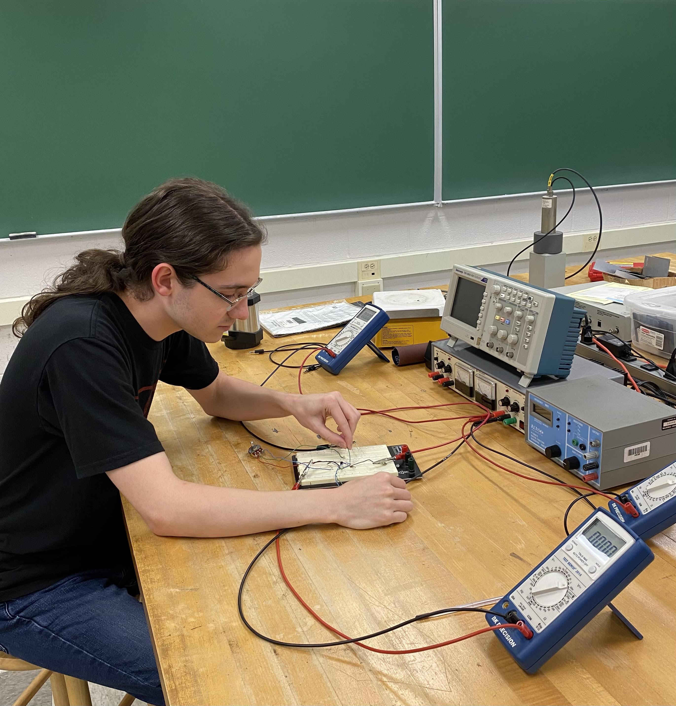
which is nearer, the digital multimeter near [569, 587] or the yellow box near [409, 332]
digital multimeter
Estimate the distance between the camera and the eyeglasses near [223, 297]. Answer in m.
1.48
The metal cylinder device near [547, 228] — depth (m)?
2.18
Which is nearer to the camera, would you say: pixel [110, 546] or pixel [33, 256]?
pixel [110, 546]
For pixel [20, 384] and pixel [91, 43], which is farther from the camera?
pixel [91, 43]
